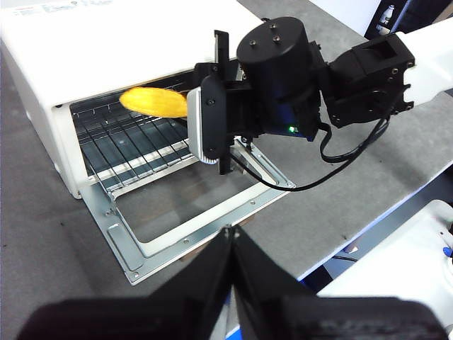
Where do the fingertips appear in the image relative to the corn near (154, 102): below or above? In the image, the fingertips are below the corn near (154, 102).
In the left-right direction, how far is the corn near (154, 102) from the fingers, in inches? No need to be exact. Just about 3 inches left.
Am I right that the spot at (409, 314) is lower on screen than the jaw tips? Yes.
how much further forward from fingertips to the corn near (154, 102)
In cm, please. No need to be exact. The corn near (154, 102): 26 centimetres.
